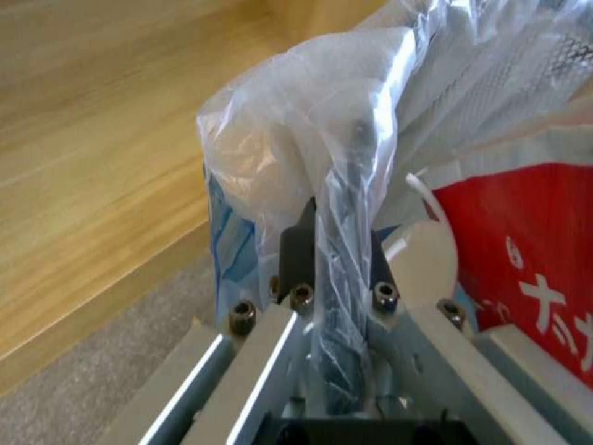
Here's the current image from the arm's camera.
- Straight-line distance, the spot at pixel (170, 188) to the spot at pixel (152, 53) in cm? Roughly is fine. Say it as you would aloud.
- fourteen centimetres
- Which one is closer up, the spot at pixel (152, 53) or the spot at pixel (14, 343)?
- the spot at pixel (14, 343)
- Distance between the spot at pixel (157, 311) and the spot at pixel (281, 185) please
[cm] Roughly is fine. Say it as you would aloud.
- twenty-eight centimetres
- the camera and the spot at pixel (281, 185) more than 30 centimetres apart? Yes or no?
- no
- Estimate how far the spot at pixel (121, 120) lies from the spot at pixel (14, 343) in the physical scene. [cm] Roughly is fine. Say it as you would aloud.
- eighteen centimetres
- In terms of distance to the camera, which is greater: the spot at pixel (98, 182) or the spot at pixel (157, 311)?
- the spot at pixel (157, 311)
